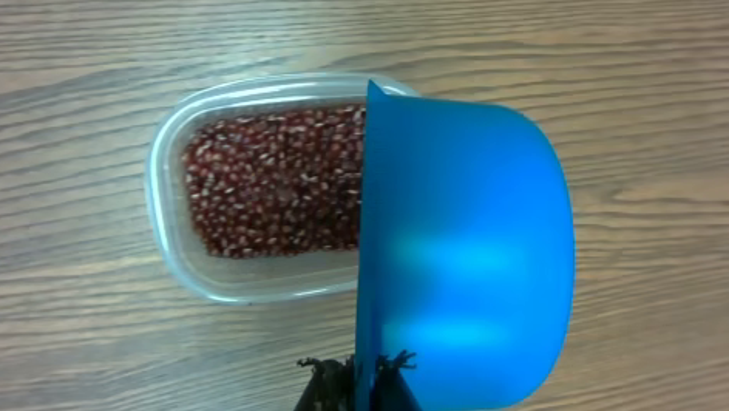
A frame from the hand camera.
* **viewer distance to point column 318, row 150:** 308 millimetres
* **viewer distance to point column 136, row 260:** 325 millimetres
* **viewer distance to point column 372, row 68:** 340 millimetres
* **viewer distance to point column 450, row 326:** 103 millimetres
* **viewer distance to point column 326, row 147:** 308 millimetres
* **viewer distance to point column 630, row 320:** 408 millimetres
